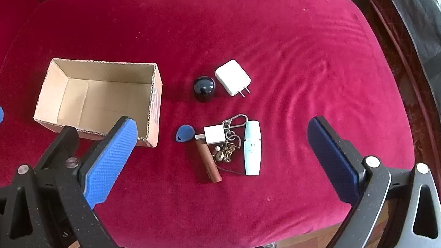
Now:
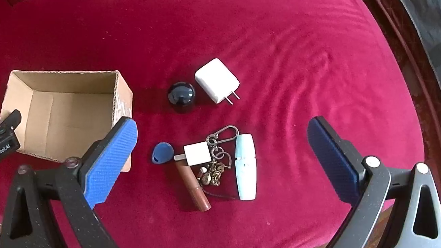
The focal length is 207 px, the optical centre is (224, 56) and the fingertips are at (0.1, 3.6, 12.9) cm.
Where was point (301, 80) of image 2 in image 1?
[302, 82]
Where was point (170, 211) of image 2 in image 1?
[187, 183]
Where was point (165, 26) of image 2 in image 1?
[191, 31]
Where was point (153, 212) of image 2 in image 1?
[172, 184]
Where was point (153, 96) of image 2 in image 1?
[179, 87]
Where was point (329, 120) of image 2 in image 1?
[328, 120]
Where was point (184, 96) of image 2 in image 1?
[206, 88]
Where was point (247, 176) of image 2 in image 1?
[253, 154]
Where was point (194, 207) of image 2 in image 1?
[208, 179]
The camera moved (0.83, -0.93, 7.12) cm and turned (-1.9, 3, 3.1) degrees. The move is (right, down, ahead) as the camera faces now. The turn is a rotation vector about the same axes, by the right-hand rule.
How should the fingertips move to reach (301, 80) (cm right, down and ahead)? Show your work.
Match in image 1: (302, 82)
Lens distortion: small
With the camera's turn undone = (302, 82) rotated by (1.9, -3, -3.1) degrees = (291, 71)
Disparity in x = 291 - 301 = -10 px
Pixels from centre = 291 - 224 = 67 px
Depth = (focal length · move right - pixels from centre · move ahead) / disparity = (207 · 0.83 - 67 · 7.12) / (-10) = (171.81 - 477.04) / (-10) = -305.23 / (-10) = 30.5 cm
Right of the camera ≈ 12.1 cm
Down from the camera ≈ 3.7 cm
Offset = (right, down, depth) - fingertips = (12.1, 3.7, 30.5) - (0.1, 3.6, 12.9) = (12.0, 0.1, 17.6) cm
Between the fingers? no
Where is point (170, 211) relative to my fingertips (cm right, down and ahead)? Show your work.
Match in image 1: (187, 183)
Lens distortion: too large to triangulate
Estimated depth ≈ 20.7 cm
Right of the camera ≈ -7.0 cm
Down from the camera ≈ 20.4 cm
Offset = (right, down, depth) - fingertips = (-7.0, 20.4, 20.7) - (0.1, 3.6, 12.9) = (-7.1, 16.8, 7.8) cm
Between the fingers? no
